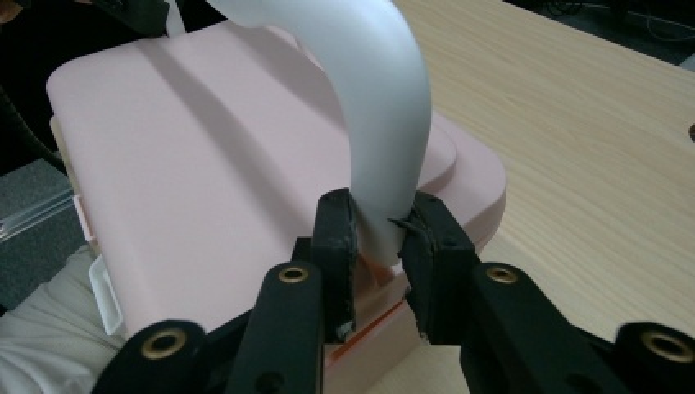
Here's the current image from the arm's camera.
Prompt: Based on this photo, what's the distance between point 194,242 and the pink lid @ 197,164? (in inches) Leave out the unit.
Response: 2

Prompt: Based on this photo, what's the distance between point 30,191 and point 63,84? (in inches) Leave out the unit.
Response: 53

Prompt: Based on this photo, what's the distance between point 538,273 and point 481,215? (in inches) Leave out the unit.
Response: 6

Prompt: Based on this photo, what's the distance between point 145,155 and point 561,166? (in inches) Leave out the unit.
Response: 13

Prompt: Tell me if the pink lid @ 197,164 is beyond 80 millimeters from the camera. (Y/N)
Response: Y

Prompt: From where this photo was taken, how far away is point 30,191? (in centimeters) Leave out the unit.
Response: 119

